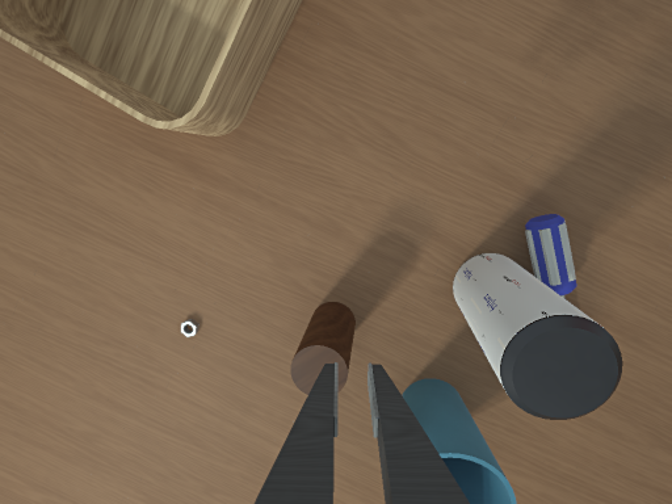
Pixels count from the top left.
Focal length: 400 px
<question>how far away is the nut at (187, 330) from the can at (537, 340)
Round it.</question>
<answer>Measured point to point, the can at (537, 340) and the nut at (187, 330) are 28 cm apart.</answer>
<question>Tell me how far into the scene the cylinder at (324, 345) sits, measured from the camera. Round it.</question>
<answer>In this image, the depth of the cylinder at (324, 345) is roughly 25 cm.</answer>
<question>From where this photo was taken, how far away is the can at (537, 340)? Round it.</question>
<answer>The depth at the can at (537, 340) is 18 cm.</answer>
<question>Need the farther of the nut at (187, 330) and the screwdriver at (551, 252) from the camera.</question>
<answer>Of the nut at (187, 330) and the screwdriver at (551, 252), the one farther from the camera is the nut.</answer>
<question>What is the distance between the cylinder at (324, 345) and the point at (638, 96), measured point to point? Round it.</question>
<answer>The Euclidean distance from the cylinder at (324, 345) to the point at (638, 96) measures 27 cm.</answer>
